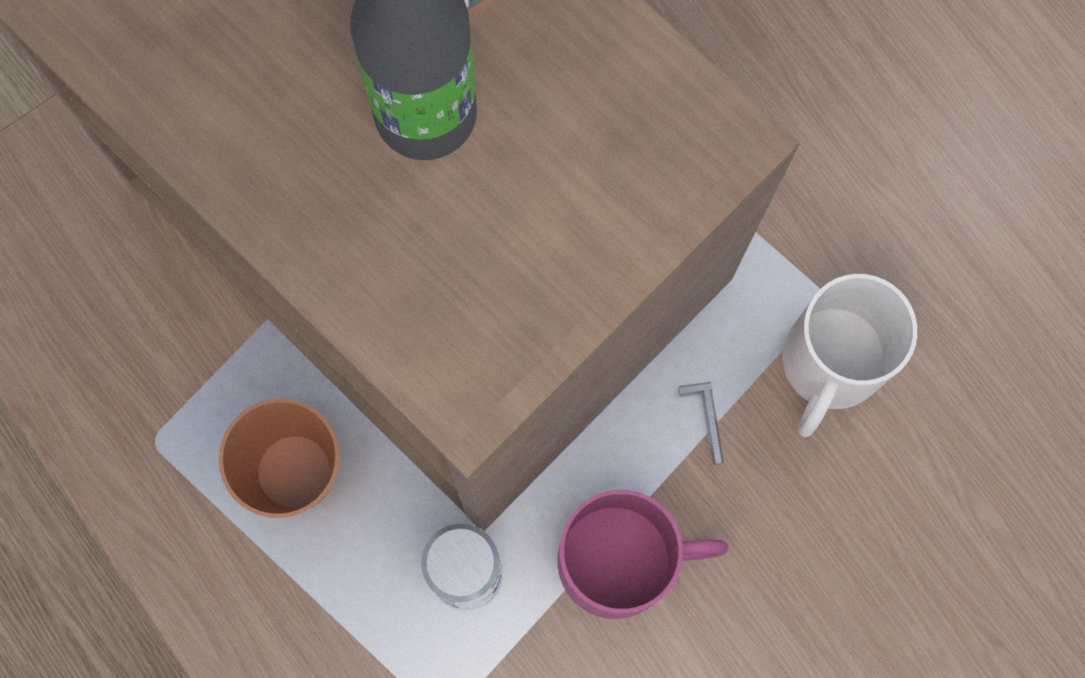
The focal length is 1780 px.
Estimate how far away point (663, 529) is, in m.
1.298
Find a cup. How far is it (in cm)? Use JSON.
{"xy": [279, 458], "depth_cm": 134.2}
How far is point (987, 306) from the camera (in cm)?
137.4
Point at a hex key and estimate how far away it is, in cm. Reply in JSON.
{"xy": [709, 415], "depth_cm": 134.7}
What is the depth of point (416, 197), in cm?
102.2
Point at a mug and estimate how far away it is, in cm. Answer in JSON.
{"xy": [624, 553], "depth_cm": 133.0}
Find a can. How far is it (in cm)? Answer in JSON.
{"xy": [462, 566], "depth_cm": 119.8}
